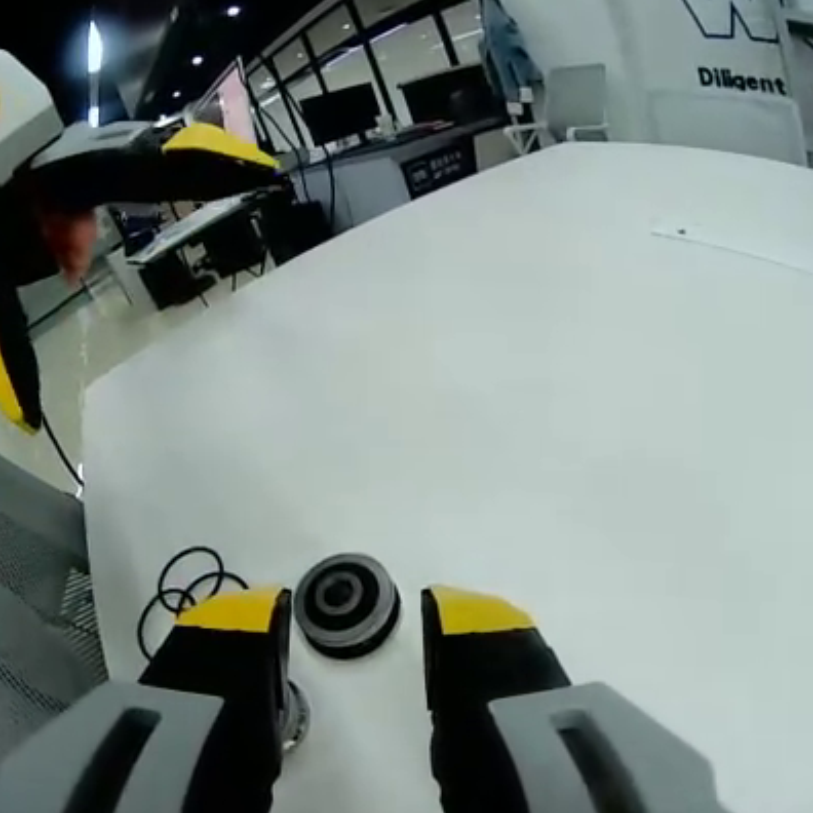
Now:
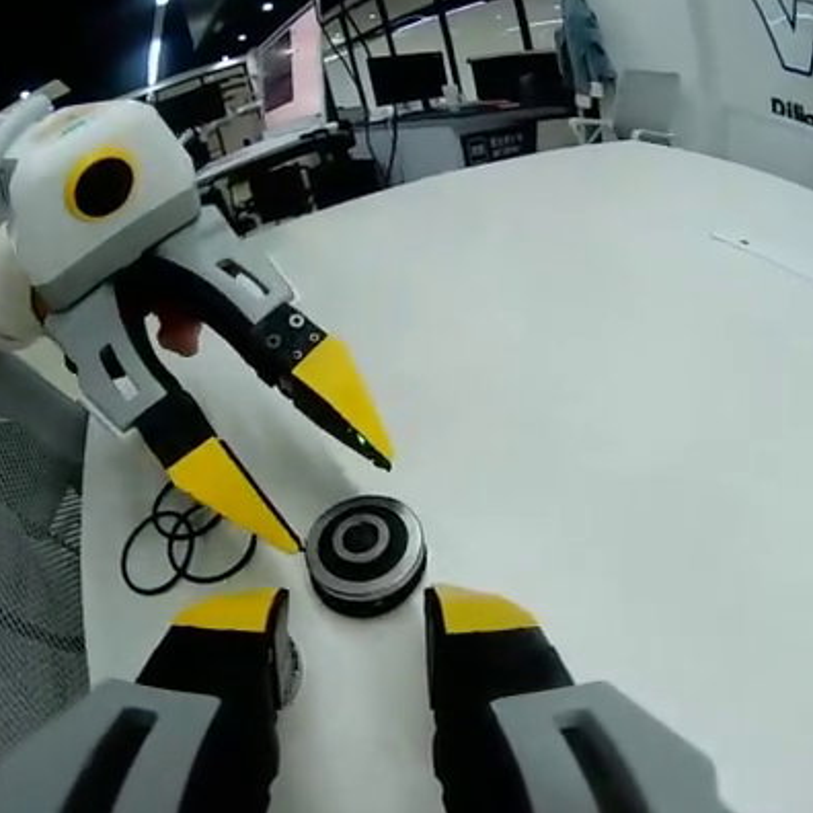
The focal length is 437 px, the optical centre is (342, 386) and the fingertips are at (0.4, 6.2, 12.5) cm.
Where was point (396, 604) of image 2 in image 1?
[378, 643]
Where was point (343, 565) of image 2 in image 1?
[327, 617]
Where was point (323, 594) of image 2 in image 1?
[313, 642]
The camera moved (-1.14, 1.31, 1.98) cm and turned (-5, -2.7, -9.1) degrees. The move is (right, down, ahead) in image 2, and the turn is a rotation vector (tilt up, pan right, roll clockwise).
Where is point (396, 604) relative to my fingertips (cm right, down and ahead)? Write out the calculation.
Same point in image 1: (378, 643)
Lens distortion: too large to triangulate
Depth by eye ~ 13.3 cm
Right of the camera ~ 1.8 cm
Down from the camera ~ 7.3 cm
Offset = (right, down, depth) - fingertips = (1.8, 7.3, 13.3) - (0.4, 6.2, 12.5) = (1.4, 1.1, 0.8) cm
Between the fingers? maybe
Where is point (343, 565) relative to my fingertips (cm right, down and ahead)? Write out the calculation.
Same point in image 1: (327, 617)
Lens distortion: too large to triangulate
Depth by eye ~ 13.6 cm
Right of the camera ~ 0.0 cm
Down from the camera ~ 5.9 cm
Offset = (right, down, depth) - fingertips = (0.0, 5.9, 13.6) - (0.4, 6.2, 12.5) = (-0.4, -0.3, 1.1) cm
Between the fingers? maybe
